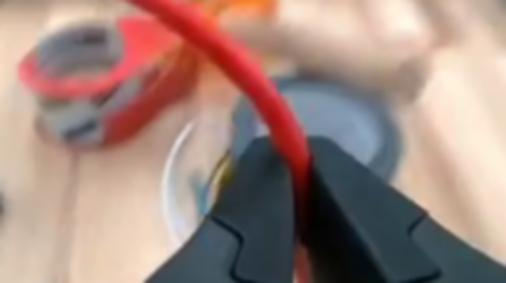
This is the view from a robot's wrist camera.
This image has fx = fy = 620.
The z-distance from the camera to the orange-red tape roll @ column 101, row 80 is 42 centimetres.
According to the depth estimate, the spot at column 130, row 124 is 45 centimetres from the camera.
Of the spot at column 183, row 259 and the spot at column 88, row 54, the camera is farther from the spot at column 88, row 54.
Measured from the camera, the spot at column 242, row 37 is 46 centimetres away.
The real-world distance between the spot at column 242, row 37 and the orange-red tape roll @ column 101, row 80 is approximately 11 centimetres.
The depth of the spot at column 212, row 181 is 42 centimetres.
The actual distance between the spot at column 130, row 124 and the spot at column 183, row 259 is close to 40 centimetres.
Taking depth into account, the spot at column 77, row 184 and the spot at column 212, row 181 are 9 centimetres apart.
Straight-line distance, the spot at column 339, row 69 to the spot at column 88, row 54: 19 centimetres.
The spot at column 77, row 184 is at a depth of 43 centimetres.
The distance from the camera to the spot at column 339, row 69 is 37 centimetres.
